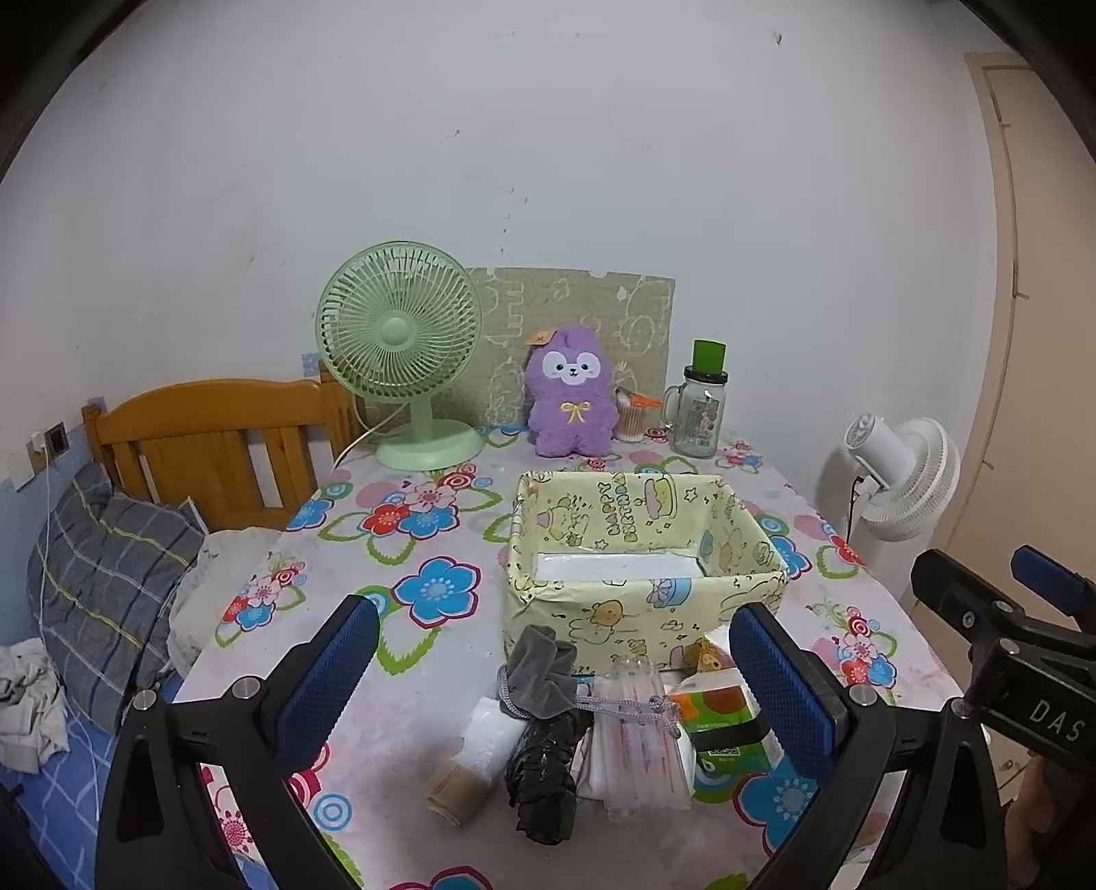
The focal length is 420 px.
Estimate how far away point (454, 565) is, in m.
0.412
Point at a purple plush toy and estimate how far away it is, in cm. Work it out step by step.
Position in the image: (573, 415)
Endpoints: (534, 396), (609, 389)
Span in the image = sqrt((609 - 534)^2 + (396 - 389)^2) = 75 px
True span: about 11.8 cm
Depth = focal length * true span / span in the image = 420 * 11.8 / 75 = 66.1 cm
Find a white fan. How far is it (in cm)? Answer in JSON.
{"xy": [911, 461], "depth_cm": 63.4}
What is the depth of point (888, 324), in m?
0.700
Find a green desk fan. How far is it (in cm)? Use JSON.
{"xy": [397, 316], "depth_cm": 45.4}
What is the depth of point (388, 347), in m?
0.469
